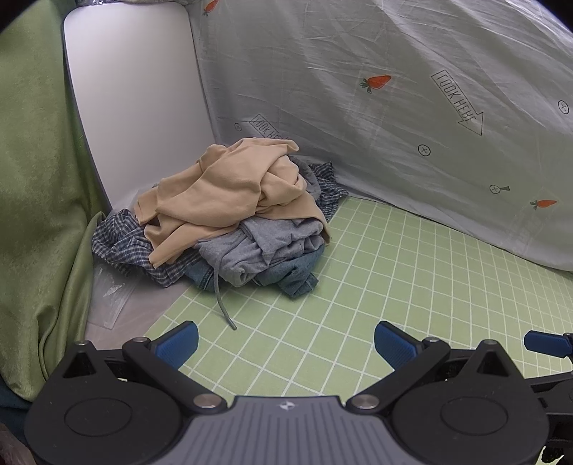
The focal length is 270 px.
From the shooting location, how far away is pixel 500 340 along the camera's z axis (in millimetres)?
317

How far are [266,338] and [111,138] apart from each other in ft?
1.715

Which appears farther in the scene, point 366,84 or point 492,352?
point 366,84

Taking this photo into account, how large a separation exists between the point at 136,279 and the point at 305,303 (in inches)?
11.78

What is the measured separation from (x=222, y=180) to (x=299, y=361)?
299 mm

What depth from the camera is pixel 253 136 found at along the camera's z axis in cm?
68.7

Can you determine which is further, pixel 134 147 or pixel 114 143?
pixel 134 147

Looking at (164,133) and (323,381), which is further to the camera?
(164,133)

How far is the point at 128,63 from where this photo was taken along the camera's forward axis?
1.340 ft

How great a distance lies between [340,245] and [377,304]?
154 millimetres

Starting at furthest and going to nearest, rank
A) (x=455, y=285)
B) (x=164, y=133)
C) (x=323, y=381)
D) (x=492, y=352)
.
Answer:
(x=164, y=133), (x=455, y=285), (x=323, y=381), (x=492, y=352)

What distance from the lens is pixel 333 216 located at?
584 mm

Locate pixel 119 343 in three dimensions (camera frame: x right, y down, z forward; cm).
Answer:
(-25.0, 12.5, 33.0)

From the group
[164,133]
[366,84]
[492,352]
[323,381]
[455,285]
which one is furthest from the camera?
[164,133]

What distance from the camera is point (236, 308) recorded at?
0.391 meters

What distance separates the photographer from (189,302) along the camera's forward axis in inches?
15.68

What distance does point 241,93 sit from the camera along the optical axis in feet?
2.049

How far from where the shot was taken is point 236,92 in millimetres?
625

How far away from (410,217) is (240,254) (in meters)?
0.434

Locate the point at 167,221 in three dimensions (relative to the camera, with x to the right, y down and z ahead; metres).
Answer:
(-0.201, -0.067, 0.416)

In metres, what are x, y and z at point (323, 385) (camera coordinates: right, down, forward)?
(0.046, 0.152, 0.297)

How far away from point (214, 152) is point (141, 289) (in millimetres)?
267

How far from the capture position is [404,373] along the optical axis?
0.237ft
